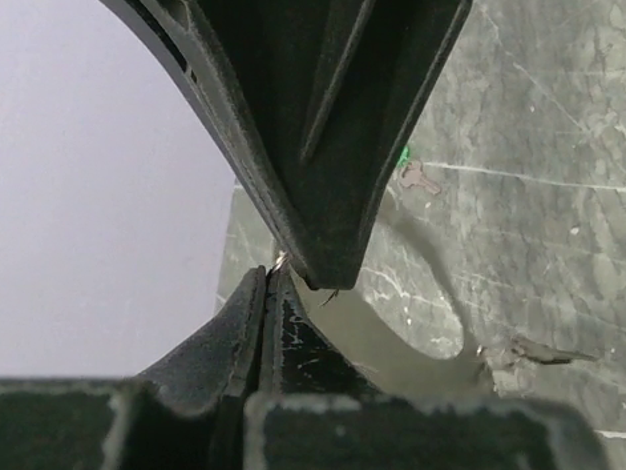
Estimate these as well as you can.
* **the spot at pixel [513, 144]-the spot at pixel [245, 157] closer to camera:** The spot at pixel [245, 157]
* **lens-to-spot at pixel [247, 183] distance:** 13.7 cm
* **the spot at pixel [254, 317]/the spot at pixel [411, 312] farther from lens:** The spot at pixel [411, 312]
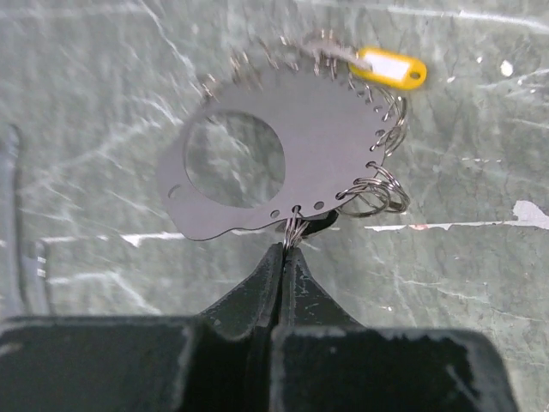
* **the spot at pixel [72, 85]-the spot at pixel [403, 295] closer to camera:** The spot at pixel [403, 295]
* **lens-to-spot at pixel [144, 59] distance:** 32.3 cm
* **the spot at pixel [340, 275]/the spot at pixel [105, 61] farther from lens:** The spot at pixel [105, 61]
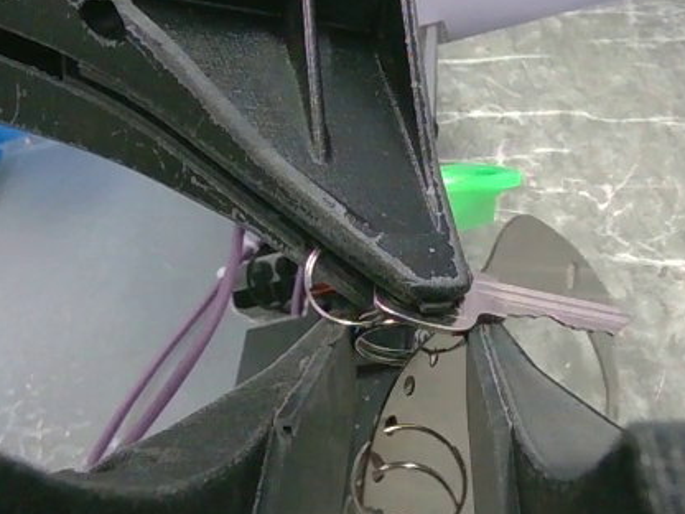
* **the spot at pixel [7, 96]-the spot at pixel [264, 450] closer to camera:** The spot at pixel [264, 450]
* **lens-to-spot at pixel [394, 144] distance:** 14.6 cm
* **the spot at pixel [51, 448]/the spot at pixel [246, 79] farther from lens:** The spot at pixel [51, 448]
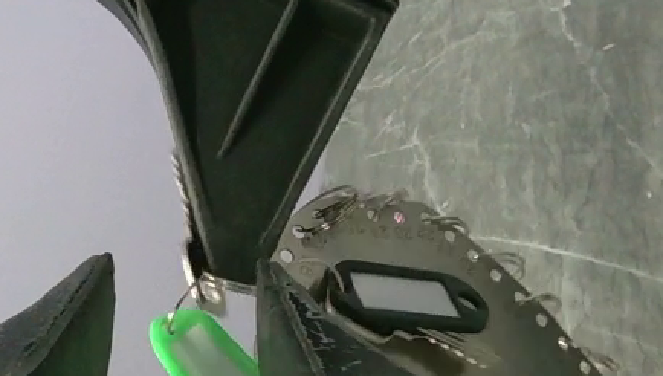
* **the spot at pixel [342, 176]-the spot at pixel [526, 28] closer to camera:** The spot at pixel [526, 28]
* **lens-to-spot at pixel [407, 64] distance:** 77.8 cm
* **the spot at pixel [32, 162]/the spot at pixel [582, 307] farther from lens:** The spot at pixel [32, 162]
